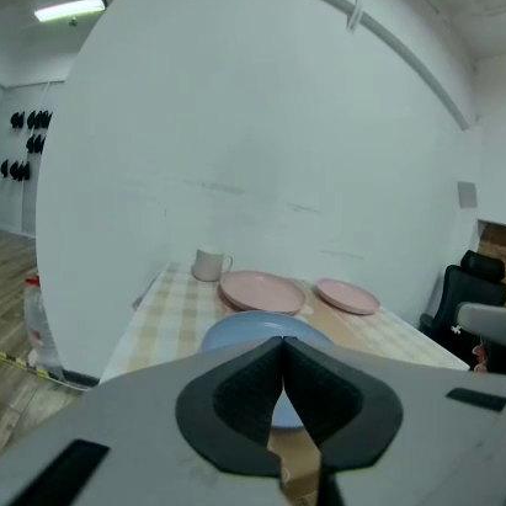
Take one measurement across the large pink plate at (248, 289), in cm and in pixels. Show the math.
Real span ≈ 26.7 cm
Edge pixels: (219, 287), (305, 296)
Span in the image = √((305 − 219)² + (296 − 287)²) = 86 px
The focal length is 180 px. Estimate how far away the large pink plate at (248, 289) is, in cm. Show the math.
Distance from the camera = focal length × real span / span in the image = 180 × 26.7 / 86 = 55.9 cm
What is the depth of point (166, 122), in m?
0.475
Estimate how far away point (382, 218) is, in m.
0.857
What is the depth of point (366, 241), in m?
0.852
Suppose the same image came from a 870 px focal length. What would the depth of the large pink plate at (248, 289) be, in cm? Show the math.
Distance from the camera = focal length × real span / span in the image = 870 × 26.7 / 86 = 270.1 cm
